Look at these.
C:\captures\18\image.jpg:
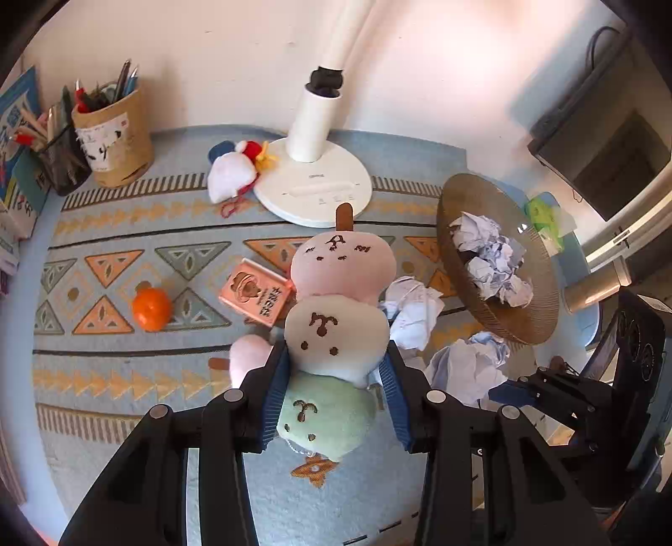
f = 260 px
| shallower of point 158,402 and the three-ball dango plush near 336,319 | three-ball dango plush near 336,319 |
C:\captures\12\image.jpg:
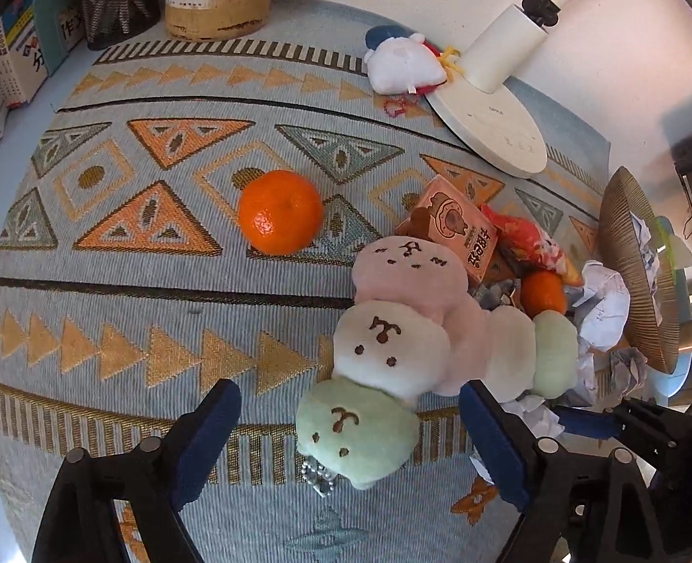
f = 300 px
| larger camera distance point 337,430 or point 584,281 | point 584,281 |
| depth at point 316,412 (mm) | 104 |
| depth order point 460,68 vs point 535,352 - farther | point 460,68 |
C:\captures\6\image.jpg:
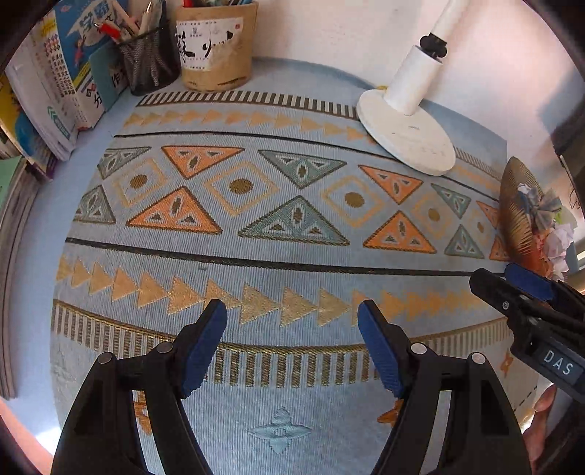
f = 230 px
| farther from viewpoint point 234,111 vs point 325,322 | point 234,111 |
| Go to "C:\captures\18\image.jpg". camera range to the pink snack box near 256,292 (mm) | 222 |
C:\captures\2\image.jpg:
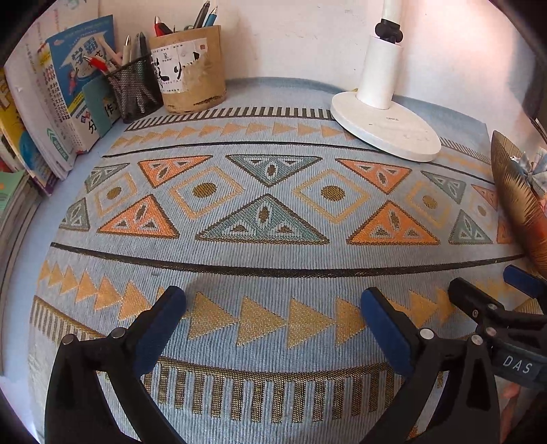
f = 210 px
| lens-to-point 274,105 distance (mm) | 242 |
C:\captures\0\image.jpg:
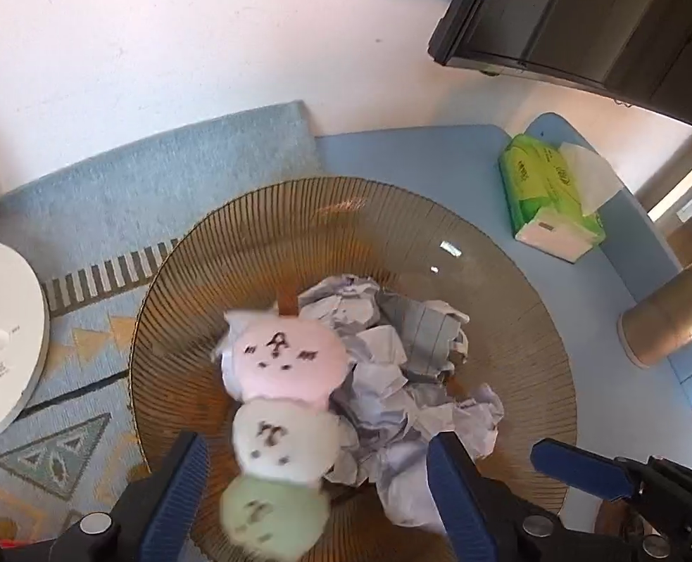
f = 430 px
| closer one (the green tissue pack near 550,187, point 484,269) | point 484,269 |
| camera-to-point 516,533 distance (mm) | 71 |
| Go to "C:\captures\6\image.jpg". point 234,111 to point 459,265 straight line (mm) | 299 |
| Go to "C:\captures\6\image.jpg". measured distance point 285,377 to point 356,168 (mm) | 195 |
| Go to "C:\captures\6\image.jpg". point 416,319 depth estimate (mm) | 163 |
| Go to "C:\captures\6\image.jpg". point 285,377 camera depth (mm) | 134 |
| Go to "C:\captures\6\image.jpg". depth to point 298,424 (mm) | 122 |
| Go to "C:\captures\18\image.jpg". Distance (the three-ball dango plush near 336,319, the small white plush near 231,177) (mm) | 219 |
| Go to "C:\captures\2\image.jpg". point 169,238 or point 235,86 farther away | point 235,86 |
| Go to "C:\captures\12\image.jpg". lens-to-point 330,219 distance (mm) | 157 |
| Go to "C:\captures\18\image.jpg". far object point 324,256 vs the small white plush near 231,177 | small white plush near 231,177 |
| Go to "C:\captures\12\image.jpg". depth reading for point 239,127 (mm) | 156 |
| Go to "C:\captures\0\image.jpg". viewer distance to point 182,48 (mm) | 258 |
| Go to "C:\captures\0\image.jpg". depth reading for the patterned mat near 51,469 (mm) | 193 |
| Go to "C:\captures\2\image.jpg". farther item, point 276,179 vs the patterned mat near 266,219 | point 276,179 |
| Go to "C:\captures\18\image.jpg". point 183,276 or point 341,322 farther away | point 183,276 |
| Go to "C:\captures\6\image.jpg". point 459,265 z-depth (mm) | 191 |
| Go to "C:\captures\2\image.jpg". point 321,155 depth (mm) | 182 |
